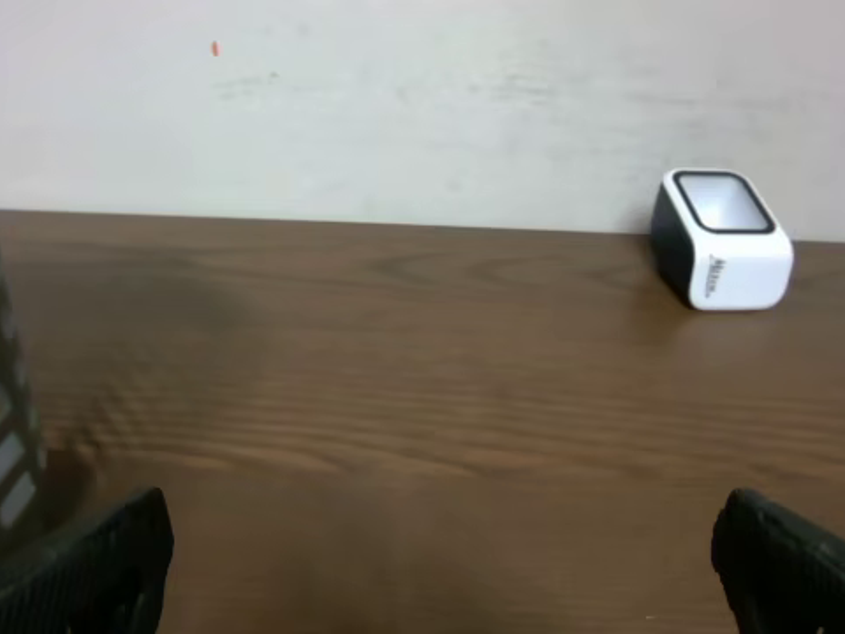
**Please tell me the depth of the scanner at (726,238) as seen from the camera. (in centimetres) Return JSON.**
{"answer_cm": 46}

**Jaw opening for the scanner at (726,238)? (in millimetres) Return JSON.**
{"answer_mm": 118}

